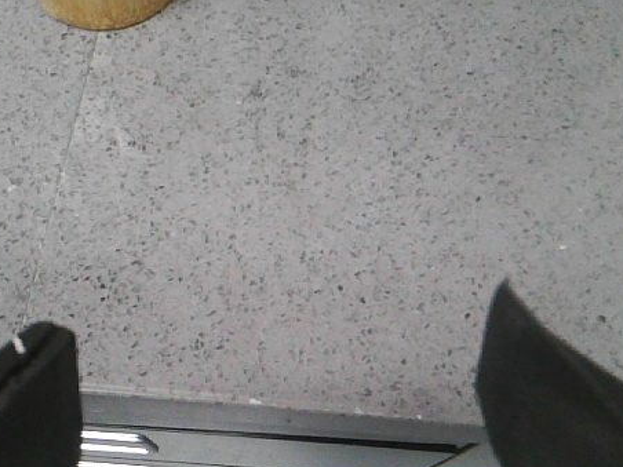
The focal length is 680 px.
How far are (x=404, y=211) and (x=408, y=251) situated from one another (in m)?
0.019

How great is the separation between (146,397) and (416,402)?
4.04 inches

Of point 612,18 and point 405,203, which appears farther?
point 612,18

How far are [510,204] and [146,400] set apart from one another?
173 millimetres

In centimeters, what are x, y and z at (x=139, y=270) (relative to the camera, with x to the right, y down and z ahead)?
(-7.2, 1.6, 28.2)

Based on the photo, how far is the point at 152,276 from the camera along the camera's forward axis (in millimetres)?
281

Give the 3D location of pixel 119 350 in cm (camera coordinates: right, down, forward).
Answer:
(-7.6, 4.6, 26.8)

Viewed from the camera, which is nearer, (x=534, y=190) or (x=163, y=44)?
(x=534, y=190)

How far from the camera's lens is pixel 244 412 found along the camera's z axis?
0.275 meters

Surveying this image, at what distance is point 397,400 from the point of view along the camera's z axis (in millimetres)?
266

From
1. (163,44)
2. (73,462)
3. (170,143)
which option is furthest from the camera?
(163,44)

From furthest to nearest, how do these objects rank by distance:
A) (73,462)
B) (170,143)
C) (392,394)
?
(170,143)
(392,394)
(73,462)

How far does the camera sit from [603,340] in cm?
28.0

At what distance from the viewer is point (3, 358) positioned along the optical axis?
96 mm

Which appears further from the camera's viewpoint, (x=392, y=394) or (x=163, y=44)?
(x=163, y=44)

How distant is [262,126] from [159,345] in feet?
0.364

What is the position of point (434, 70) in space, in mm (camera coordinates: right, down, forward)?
(60, -79, 332)

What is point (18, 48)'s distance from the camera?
1.070 ft

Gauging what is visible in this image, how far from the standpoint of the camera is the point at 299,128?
31.5 cm

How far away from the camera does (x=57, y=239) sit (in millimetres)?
286

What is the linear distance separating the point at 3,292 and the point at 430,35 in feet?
0.768

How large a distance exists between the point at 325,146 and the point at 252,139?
34 mm

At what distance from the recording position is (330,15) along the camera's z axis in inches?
13.54
